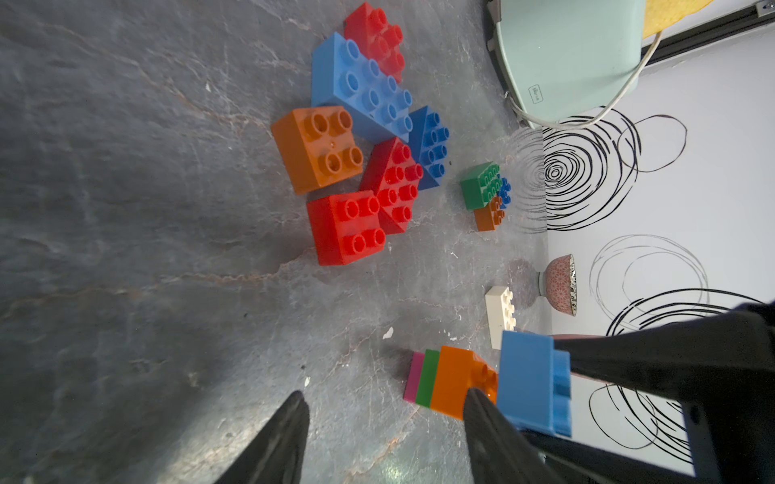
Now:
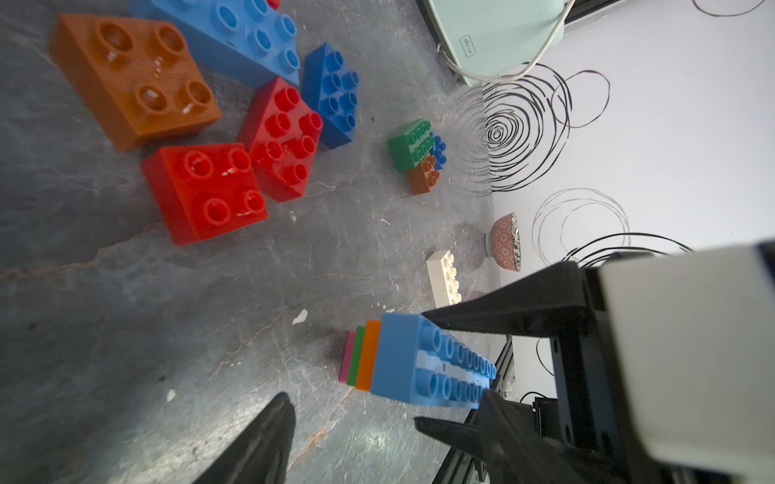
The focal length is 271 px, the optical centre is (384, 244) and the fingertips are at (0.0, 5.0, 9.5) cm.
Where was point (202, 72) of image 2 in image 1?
[353, 138]
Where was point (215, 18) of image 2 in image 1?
[367, 100]
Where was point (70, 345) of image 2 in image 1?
[261, 332]
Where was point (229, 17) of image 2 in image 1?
[374, 98]
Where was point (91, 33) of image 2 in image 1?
[307, 121]
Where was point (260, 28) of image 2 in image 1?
[389, 102]
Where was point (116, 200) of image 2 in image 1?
[291, 230]
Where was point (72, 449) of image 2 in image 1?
[254, 409]
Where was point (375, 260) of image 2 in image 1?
[444, 289]
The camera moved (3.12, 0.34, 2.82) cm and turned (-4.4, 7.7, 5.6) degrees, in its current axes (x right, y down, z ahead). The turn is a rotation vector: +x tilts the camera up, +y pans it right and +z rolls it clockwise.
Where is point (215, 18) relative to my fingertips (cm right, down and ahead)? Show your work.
Match in image 1: (367, 100)
Lens distortion: small
Without the rotation = (367, 100) rotated by (4.4, -7.7, -5.6) degrees = (312, 73)
Shift in x = 312 - 215 = 97 px
Pixels from centre = 312 - 384 = -72 px
Depth = (focal length * move right - pixels from centre * move ahead) / shift = (271 * 3.12 - (-72) * 2.82) / 97 = (845.52 - (-203.04)) / 97 = 1048.56 / 97 = 10.8 cm
Right of the camera ~ -6.7 cm
Down from the camera ~ -8.5 cm
Offset = (right, down, depth) - fingertips = (-6.7, -8.5, 10.8) - (0.0, 5.0, 9.5) = (-6.7, -13.5, 1.3) cm
Is that point where the fingertips would close? no
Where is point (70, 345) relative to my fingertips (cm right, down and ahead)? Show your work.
Match in image 1: (261, 332)
Lens distortion: small
Without the rotation = (261, 332) rotated by (4.4, -7.7, -5.6) degrees = (227, 329)
Shift in x = 227 - 70 = 157 px
Pixels from centre = 227 - 384 = -157 px
Depth = (focal length * move right - pixels from centre * move ahead) / shift = (271 * 3.12 - (-157) * 2.82) / 157 = (845.52 - (-442.74)) / 157 = 1288.26 / 157 = 8.2 cm
Right of the camera ~ -9.6 cm
Down from the camera ~ 2.9 cm
Offset = (right, down, depth) - fingertips = (-9.6, 2.9, 8.2) - (0.0, 5.0, 9.5) = (-9.6, -2.1, -1.3) cm
Is that point where the fingertips would close? no
